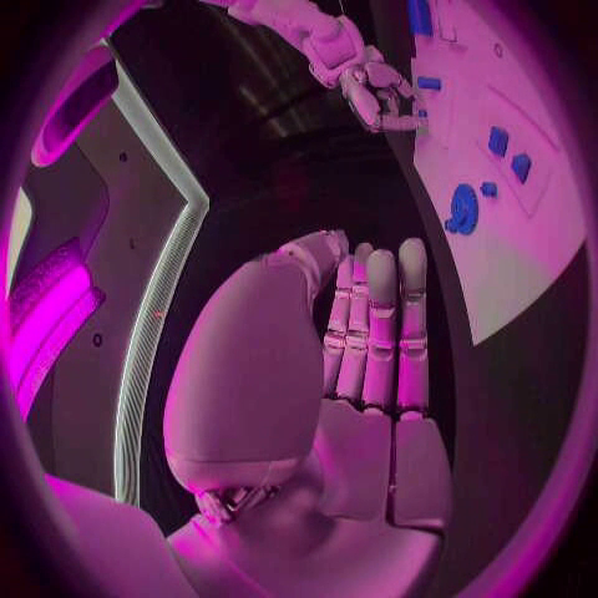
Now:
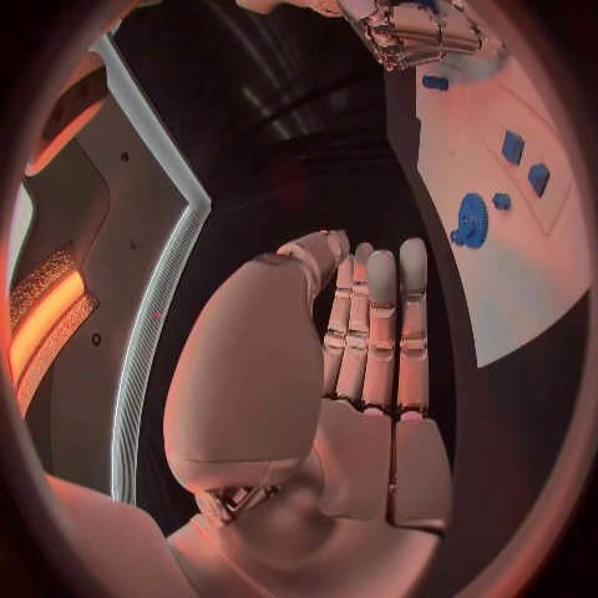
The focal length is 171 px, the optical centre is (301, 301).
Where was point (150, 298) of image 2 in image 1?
[149, 298]
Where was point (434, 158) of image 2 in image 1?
[428, 154]
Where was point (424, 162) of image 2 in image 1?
[419, 157]
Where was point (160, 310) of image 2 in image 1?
[160, 310]
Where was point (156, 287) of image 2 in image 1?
[155, 287]
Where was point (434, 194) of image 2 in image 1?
[429, 188]
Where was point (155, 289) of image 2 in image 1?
[154, 289]
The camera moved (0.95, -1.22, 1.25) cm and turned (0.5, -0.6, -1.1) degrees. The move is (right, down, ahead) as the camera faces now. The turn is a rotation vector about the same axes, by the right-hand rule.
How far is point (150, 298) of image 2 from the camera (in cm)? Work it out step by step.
Match in image 1: (149, 298)
Lens distortion: too large to triangulate
Depth ≈ 107.3 cm
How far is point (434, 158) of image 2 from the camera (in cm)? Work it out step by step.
Match in image 1: (428, 154)
Lens distortion: too large to triangulate
Depth ≈ 20.9 cm
